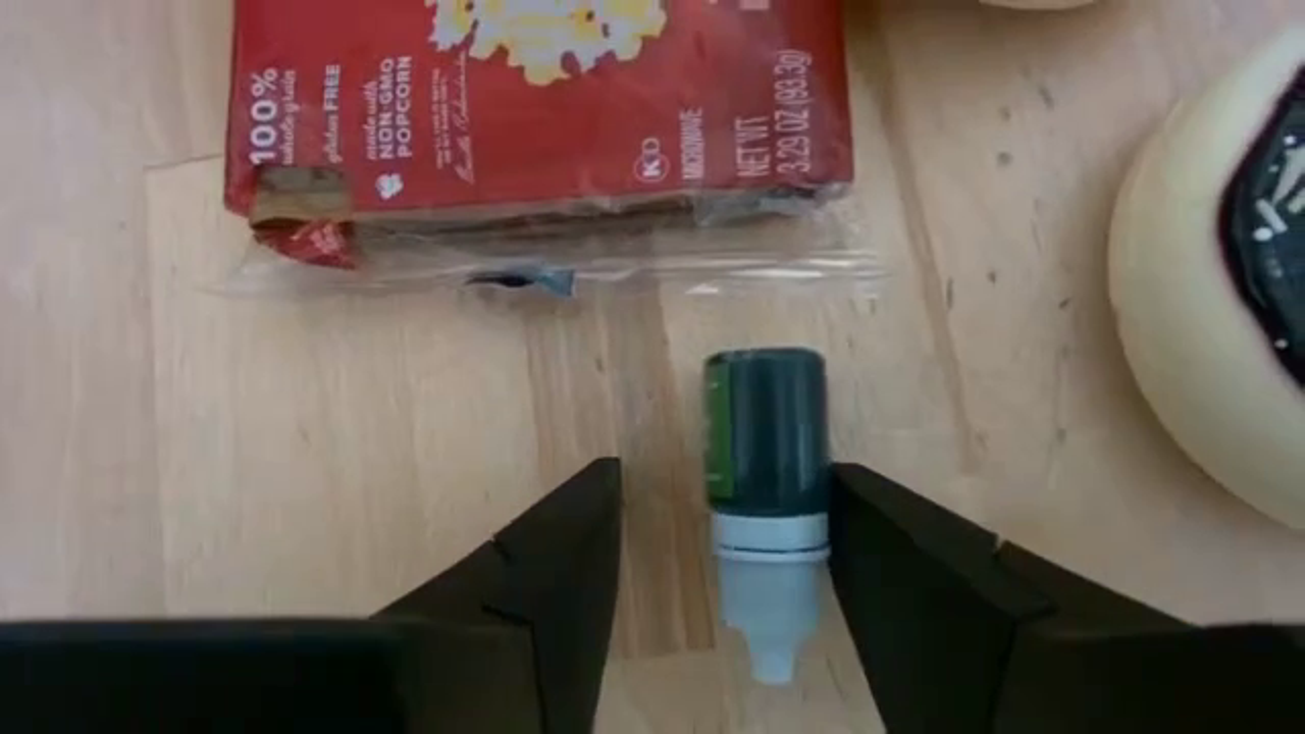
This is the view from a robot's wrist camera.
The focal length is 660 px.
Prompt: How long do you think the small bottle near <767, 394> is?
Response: 1.8 inches

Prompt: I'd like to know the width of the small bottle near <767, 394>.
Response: 0.6 inches

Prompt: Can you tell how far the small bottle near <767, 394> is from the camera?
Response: 3.6 inches

